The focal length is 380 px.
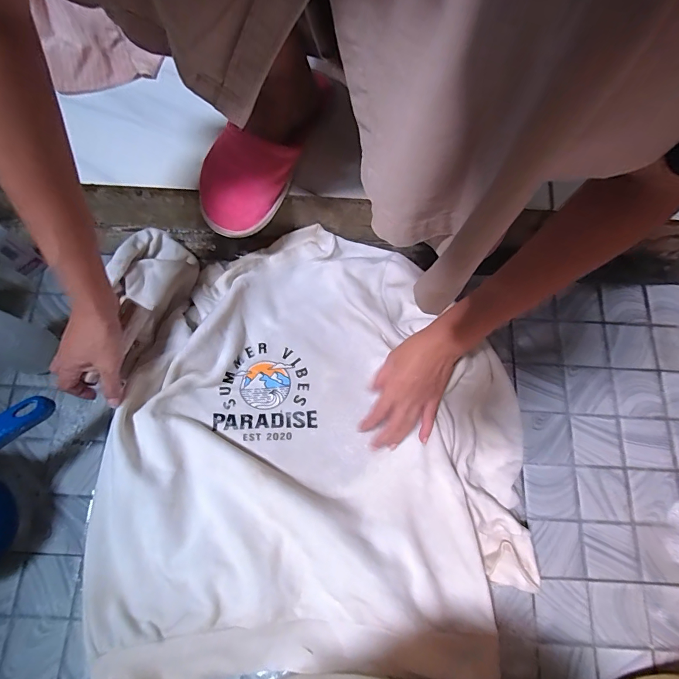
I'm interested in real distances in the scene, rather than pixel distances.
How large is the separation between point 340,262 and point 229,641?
479mm

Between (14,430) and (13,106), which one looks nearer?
(13,106)

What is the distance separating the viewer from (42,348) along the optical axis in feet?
1.67

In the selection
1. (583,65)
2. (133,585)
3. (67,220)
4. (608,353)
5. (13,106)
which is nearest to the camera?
(583,65)

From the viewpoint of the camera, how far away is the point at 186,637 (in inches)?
15.68

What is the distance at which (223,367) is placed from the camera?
488mm

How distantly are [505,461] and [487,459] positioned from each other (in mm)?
22

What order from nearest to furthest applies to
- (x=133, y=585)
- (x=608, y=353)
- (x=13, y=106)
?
(x=13, y=106) < (x=133, y=585) < (x=608, y=353)

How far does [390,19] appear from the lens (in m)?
0.24

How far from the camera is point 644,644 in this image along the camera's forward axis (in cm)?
41.4

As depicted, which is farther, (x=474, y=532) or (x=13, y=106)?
(x=474, y=532)

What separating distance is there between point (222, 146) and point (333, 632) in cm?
57.6

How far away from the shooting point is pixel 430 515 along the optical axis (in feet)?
1.46

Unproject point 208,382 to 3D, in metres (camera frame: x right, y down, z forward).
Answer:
(-0.169, 0.058, 0.485)

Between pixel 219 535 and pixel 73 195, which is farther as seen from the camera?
pixel 219 535

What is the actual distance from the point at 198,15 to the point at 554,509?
1.970 feet

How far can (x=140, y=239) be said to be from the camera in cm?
50.4

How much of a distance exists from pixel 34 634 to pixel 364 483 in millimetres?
412

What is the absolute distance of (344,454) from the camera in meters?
0.47

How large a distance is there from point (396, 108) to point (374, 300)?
0.28 metres

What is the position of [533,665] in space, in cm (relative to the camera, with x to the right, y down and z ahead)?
(21.7, 36.6, 40.2)

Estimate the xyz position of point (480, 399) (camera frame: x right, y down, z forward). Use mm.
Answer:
(180, 79, 483)

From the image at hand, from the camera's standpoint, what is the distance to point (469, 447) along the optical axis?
0.46 meters
